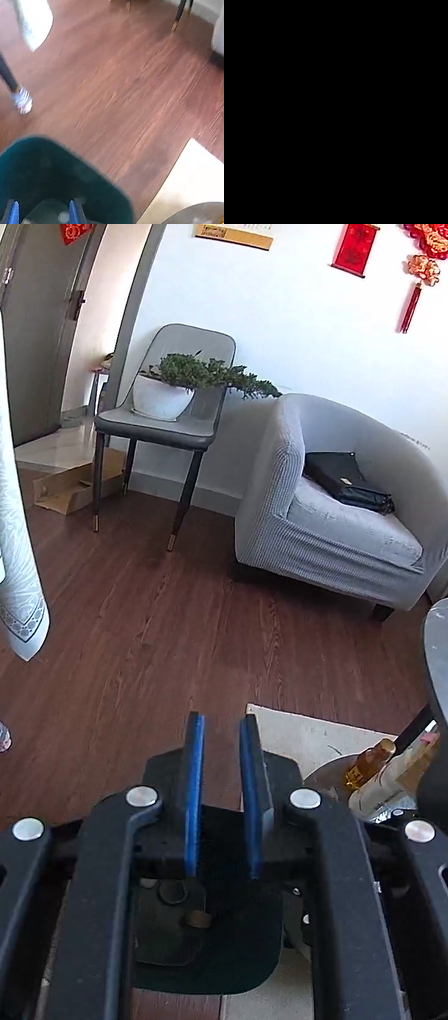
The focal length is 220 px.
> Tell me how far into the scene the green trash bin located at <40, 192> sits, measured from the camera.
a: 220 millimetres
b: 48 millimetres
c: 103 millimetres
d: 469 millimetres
d
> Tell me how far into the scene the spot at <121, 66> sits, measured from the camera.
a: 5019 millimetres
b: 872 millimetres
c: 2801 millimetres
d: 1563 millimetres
b
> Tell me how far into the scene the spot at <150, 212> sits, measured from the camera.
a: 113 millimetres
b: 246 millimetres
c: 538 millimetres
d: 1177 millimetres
c
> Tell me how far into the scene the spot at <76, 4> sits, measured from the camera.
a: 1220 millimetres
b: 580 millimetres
a
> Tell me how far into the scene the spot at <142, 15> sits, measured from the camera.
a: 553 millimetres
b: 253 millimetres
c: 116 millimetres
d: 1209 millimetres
d
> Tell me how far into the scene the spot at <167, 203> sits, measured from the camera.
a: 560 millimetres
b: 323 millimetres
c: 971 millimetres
a
